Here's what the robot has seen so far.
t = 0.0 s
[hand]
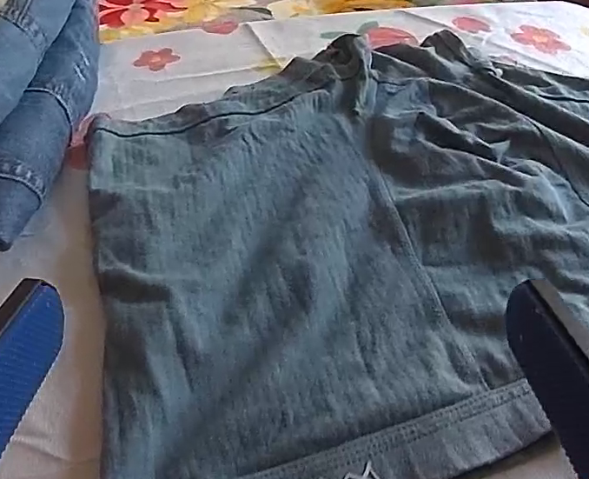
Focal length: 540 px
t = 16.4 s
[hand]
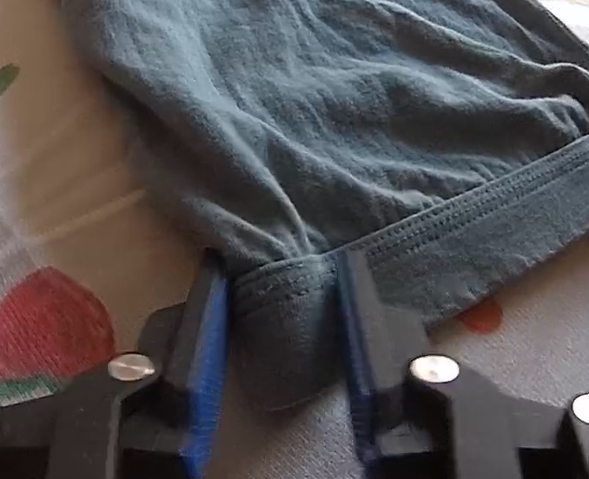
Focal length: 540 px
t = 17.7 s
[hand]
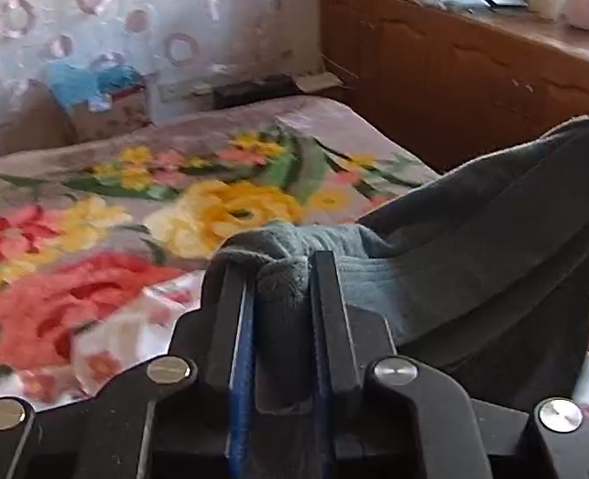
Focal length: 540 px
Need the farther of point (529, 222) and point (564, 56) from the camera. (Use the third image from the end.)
point (564, 56)
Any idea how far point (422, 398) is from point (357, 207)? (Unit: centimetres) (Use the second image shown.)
7.4
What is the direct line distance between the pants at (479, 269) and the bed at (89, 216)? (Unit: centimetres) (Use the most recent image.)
105.6
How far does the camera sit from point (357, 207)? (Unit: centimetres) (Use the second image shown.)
14.5
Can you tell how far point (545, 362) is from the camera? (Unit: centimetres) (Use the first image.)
9.2
